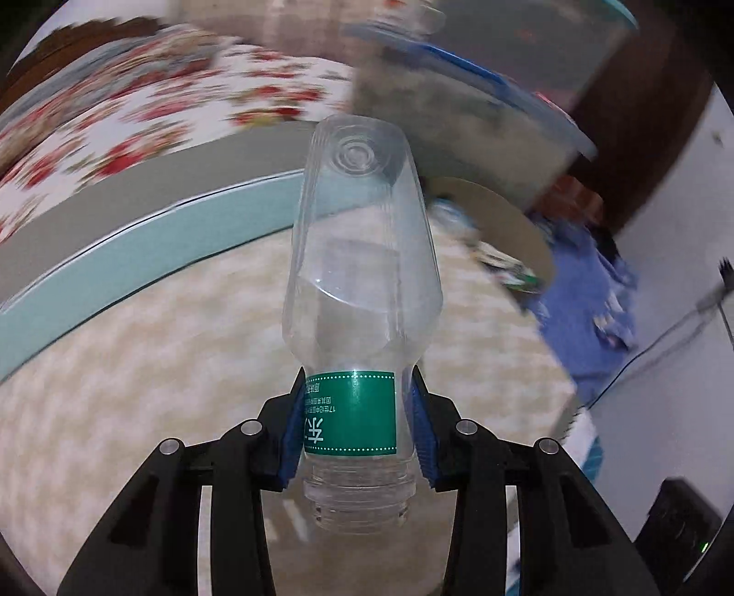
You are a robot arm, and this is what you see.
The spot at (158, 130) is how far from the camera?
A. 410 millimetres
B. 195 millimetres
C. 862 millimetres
A.
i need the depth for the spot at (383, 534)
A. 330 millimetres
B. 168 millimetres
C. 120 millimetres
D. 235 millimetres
C.
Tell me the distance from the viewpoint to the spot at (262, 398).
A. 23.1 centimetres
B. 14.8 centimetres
B.
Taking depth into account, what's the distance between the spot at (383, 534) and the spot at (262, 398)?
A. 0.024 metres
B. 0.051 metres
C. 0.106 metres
C.
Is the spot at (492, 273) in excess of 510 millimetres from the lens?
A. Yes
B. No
B.
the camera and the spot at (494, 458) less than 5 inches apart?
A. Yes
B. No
A.
